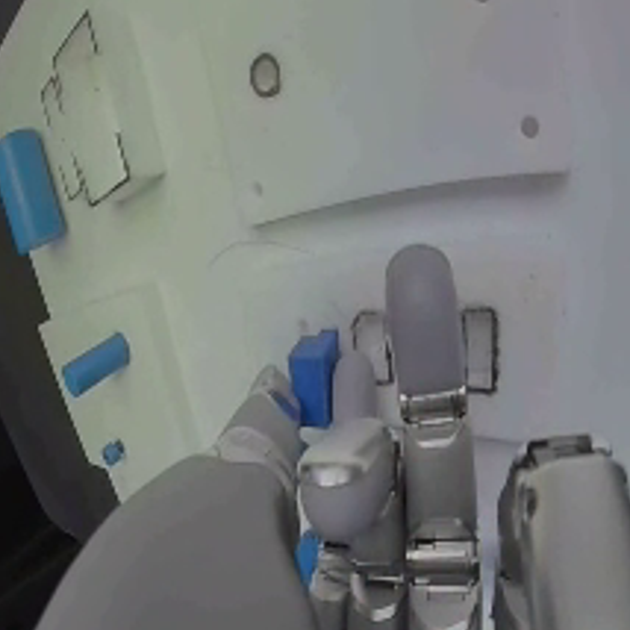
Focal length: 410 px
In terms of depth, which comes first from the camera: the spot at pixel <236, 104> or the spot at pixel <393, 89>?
The spot at pixel <393, 89>.
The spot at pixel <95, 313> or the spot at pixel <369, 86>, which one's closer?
The spot at pixel <369, 86>.
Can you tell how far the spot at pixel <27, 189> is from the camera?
Approx. 20.7 cm.
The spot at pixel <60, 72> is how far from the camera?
Approx. 17.5 cm.
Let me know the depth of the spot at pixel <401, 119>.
Approx. 12.7 cm.
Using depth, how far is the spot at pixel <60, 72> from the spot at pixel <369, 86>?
Approx. 15.5 cm.
